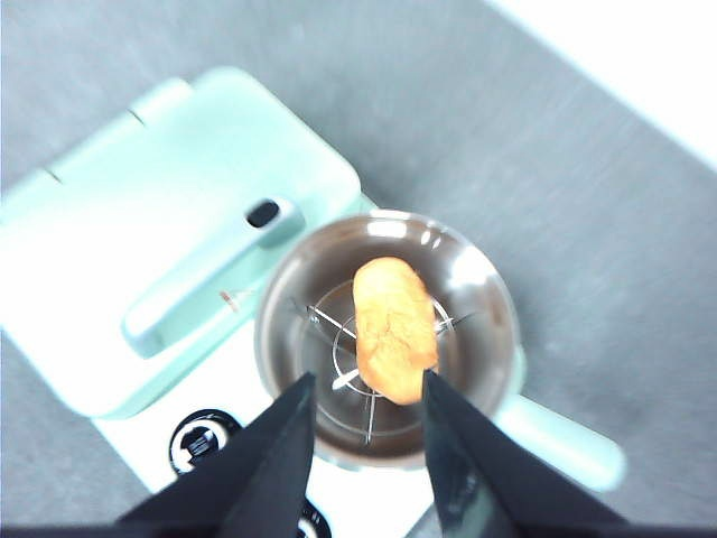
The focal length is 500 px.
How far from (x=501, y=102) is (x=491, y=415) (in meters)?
0.37

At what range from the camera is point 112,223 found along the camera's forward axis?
36.0cm

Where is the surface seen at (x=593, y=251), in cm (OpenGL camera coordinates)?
(21.5, 1.5, -48.4)

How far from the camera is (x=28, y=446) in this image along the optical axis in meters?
0.39

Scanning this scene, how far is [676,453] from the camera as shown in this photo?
16.54 inches

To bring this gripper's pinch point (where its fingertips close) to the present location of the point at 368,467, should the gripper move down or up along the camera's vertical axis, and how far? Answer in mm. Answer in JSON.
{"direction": "down", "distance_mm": 76}

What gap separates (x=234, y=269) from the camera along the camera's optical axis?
0.34 metres

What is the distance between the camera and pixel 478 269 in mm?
302

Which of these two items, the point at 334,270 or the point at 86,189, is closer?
the point at 334,270

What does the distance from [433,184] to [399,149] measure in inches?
2.01

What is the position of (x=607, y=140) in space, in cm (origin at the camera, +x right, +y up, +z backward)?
(25.1, 13.2, -53.1)

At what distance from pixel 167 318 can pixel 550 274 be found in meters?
0.34

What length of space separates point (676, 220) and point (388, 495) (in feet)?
1.27

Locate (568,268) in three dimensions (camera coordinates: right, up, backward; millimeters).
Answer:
(189, -1, -476)

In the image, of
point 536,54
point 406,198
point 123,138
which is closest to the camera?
point 123,138

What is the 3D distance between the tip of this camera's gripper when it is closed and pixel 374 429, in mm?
190

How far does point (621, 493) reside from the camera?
1.332 ft

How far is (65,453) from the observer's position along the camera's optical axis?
0.39m

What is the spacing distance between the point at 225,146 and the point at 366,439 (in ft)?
0.80

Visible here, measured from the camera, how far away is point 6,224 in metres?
0.35

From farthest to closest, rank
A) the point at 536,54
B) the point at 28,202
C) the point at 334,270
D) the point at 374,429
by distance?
the point at 536,54 > the point at 28,202 > the point at 334,270 > the point at 374,429

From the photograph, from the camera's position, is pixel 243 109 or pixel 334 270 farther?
pixel 243 109

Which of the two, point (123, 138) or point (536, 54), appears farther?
point (536, 54)

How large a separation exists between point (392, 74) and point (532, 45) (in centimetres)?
16.6

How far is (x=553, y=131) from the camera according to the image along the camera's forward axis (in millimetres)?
532

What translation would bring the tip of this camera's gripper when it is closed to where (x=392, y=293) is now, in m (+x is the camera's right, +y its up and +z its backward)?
(0.014, 0.014, -0.183)

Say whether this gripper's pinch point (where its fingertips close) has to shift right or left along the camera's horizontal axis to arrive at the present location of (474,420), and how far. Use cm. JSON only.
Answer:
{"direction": "right", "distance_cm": 1.9}
